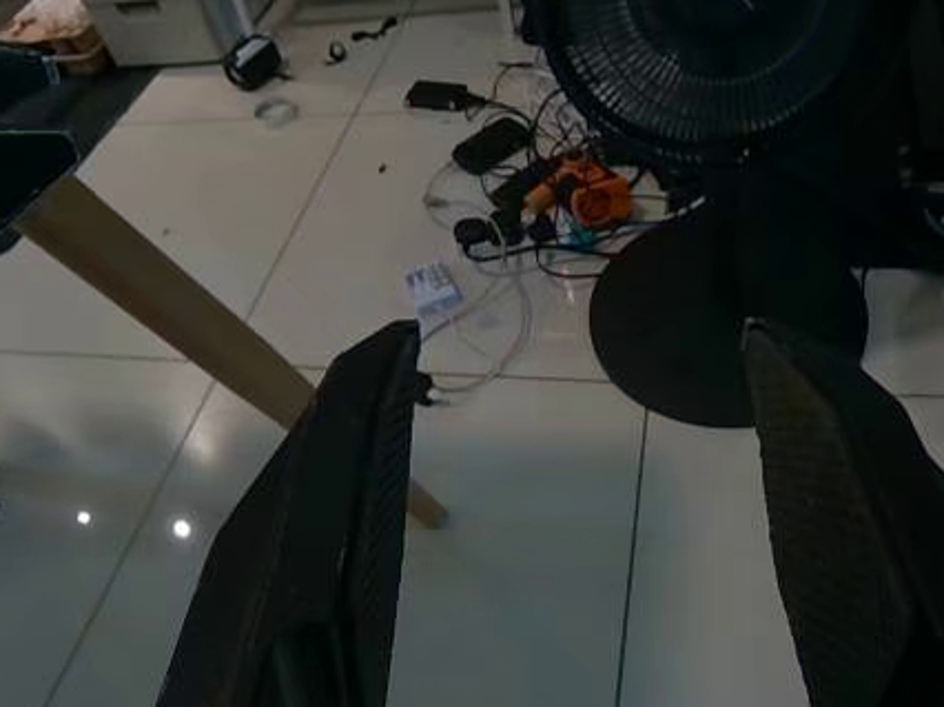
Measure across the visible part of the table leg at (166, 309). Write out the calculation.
Real size ~ 4.3 cm
Edge pixels: (151, 328), (192, 279)
Size in the image = sqrt((192 - 151)**2 + (328 - 279)**2) = 64 px
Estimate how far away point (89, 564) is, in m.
0.989
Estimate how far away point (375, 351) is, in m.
0.110
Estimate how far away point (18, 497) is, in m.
1.073
